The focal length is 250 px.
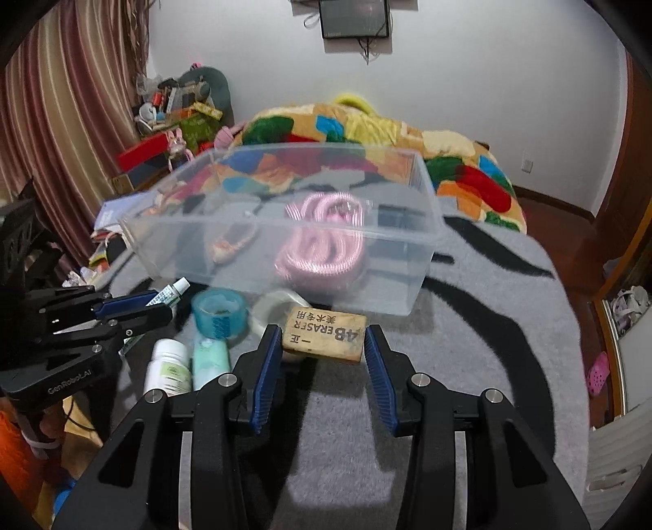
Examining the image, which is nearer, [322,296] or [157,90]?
[322,296]

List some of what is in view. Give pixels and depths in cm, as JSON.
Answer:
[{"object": "box", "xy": [424, 248], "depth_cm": 13.1}, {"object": "colourful quilt", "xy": [407, 135], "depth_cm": 68.4}]

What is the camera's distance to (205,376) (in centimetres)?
13.4

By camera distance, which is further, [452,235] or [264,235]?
[452,235]

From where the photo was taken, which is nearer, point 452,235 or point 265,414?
point 265,414

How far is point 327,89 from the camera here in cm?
134.3

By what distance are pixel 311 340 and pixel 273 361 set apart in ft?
0.081

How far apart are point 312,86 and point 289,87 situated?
6.36 inches

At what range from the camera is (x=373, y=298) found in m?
0.169

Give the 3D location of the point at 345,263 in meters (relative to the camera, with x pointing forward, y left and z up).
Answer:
(0.152, -0.015, 0.004)

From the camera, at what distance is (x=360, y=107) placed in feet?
4.528

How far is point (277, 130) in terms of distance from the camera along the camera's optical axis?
0.651 metres

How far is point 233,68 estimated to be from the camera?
4.240 ft

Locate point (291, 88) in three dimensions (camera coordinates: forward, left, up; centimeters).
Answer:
(138.1, 19.6, 124.1)

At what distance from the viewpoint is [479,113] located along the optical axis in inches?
45.19

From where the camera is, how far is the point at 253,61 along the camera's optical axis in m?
1.247

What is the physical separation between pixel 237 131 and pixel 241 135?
0.841 ft

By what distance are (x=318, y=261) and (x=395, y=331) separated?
7.1 cm
